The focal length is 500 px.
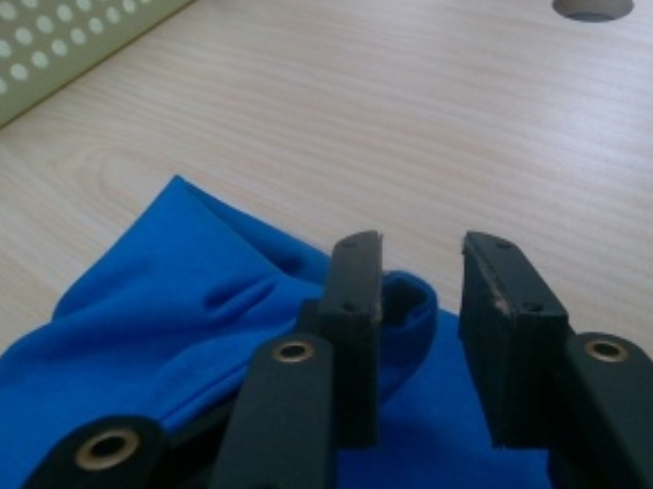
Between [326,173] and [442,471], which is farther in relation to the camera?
[326,173]

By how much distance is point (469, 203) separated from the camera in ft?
0.700

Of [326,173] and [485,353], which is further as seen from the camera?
[326,173]

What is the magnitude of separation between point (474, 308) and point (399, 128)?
7.07 inches

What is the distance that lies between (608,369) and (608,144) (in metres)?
0.194

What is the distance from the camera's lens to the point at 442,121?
252mm

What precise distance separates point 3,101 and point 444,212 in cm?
27.9

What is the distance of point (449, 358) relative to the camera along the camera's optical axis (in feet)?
0.543

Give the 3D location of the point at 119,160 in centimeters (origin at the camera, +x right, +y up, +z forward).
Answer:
(-11.2, 4.6, 28.2)

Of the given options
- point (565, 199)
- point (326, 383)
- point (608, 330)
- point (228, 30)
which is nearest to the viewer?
point (326, 383)

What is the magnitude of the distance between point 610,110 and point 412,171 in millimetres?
107

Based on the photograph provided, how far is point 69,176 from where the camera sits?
281mm

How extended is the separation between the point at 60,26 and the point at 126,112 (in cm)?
7.6

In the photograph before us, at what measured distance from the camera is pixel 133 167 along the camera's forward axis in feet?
0.905

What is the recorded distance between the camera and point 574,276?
0.180 metres

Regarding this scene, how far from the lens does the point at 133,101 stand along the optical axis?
1.049ft

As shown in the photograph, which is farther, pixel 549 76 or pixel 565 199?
pixel 549 76

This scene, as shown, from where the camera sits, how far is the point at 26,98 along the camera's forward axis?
0.329m

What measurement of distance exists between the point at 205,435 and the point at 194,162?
0.220m

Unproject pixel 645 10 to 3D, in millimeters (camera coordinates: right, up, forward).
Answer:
(198, 146, 286)

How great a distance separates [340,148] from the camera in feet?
0.830

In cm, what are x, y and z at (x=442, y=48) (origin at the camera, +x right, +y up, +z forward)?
(7.2, 12.0, 29.6)

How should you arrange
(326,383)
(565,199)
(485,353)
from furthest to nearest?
(565,199), (485,353), (326,383)
